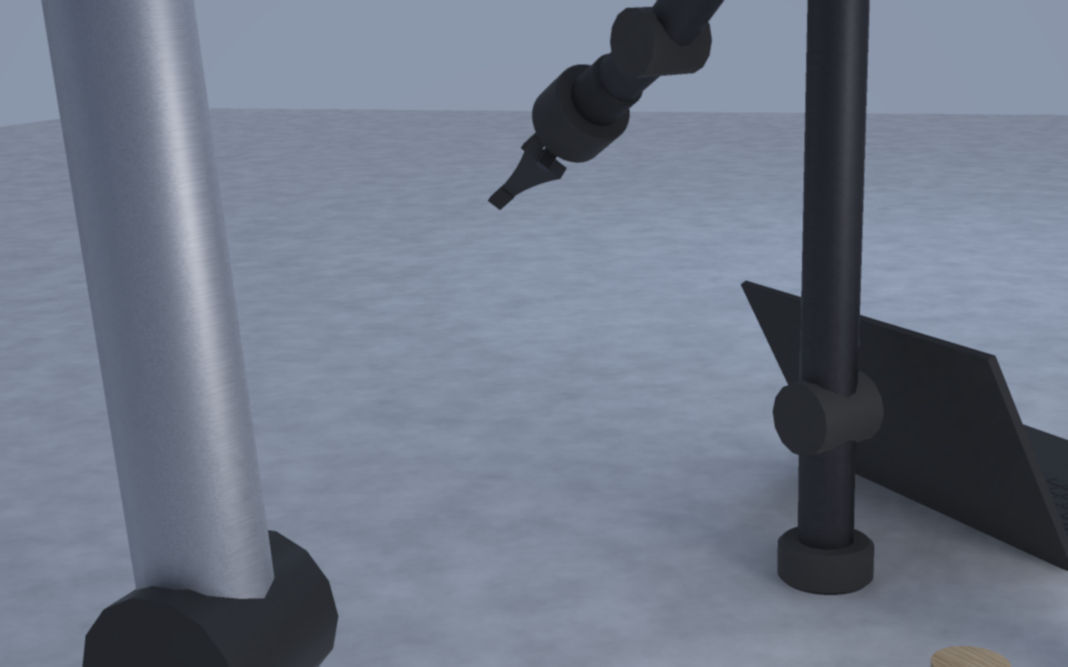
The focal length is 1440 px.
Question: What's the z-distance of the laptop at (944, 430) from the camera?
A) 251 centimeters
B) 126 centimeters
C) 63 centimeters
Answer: B

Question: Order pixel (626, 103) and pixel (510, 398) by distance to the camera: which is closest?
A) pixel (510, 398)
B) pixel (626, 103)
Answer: B

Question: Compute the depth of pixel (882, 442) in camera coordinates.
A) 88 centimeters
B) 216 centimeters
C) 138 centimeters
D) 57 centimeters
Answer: C

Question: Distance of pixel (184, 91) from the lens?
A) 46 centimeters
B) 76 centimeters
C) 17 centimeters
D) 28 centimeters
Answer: B

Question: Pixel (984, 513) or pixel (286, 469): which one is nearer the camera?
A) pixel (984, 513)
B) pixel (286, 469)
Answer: A

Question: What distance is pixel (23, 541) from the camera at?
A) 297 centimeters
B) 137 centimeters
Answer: B

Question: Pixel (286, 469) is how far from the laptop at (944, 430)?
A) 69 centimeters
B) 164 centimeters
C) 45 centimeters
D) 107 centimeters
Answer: A

